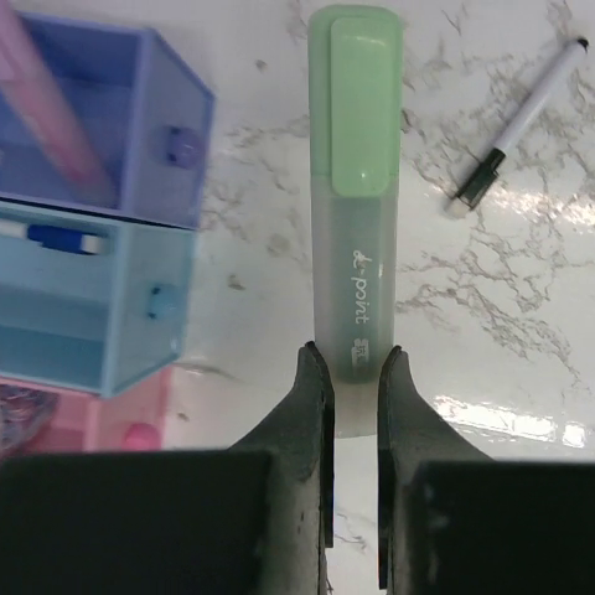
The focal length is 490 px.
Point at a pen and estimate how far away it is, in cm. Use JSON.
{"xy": [471, 192], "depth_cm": 26.0}
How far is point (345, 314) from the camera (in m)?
0.132
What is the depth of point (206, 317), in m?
0.275
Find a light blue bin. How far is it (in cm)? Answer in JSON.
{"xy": [57, 319], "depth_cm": 27.2}
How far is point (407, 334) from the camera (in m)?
0.274
